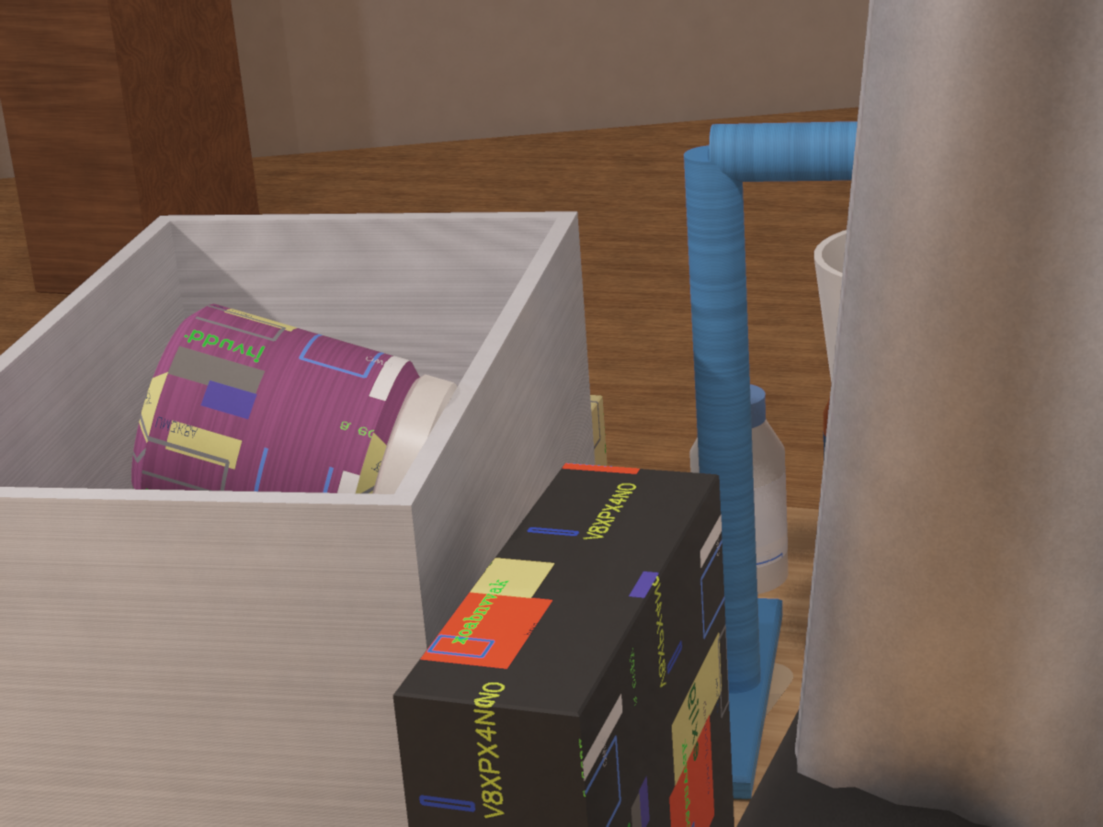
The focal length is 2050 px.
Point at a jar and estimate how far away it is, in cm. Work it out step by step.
Position in the image: (279, 411)
Endpoints: (149, 389), (410, 465)
Apparent size = √((410 − 149)² + (465 − 389)²) = 272 px
Real size ≈ 9.6 cm
Distance = focal length × real size / apparent size = 2050 × 9.6 / 272 = 72.4 cm
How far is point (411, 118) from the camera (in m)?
4.19
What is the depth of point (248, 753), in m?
0.71
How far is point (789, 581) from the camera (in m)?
1.05
